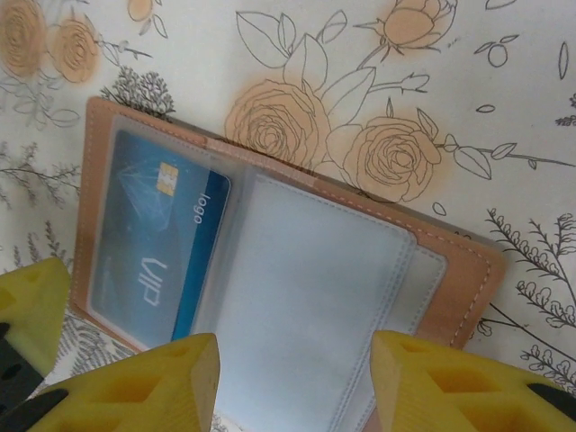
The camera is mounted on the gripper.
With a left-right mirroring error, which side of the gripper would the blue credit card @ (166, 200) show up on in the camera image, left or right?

right

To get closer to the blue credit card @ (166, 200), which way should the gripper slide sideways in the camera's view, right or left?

left

